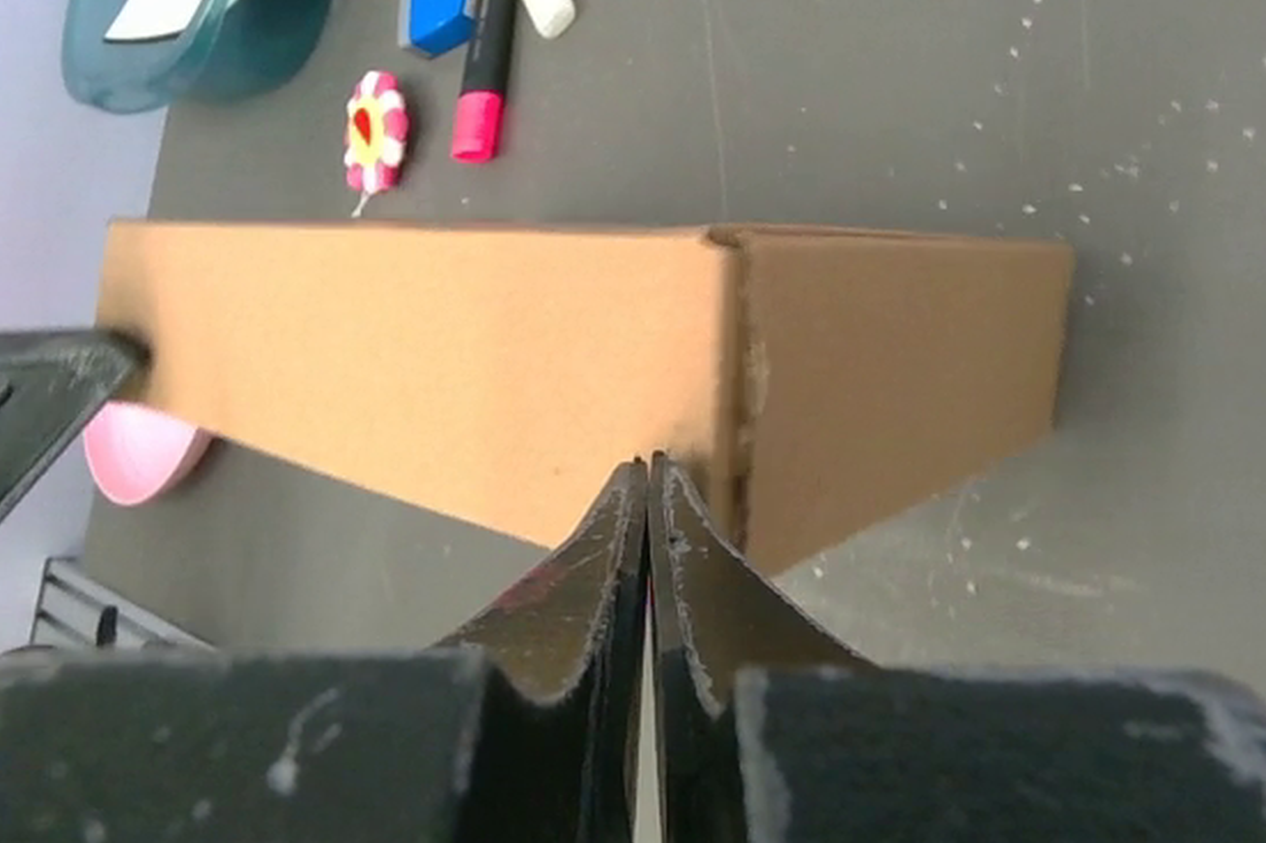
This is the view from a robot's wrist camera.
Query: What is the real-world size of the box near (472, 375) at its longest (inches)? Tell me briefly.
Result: The length of the box near (472, 375) is about 11.2 inches.
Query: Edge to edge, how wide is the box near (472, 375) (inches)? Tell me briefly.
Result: The box near (472, 375) is roughly 2.0 inches across.
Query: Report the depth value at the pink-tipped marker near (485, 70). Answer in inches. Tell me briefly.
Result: The pink-tipped marker near (485, 70) lies at roughly 18.6 inches from the camera.
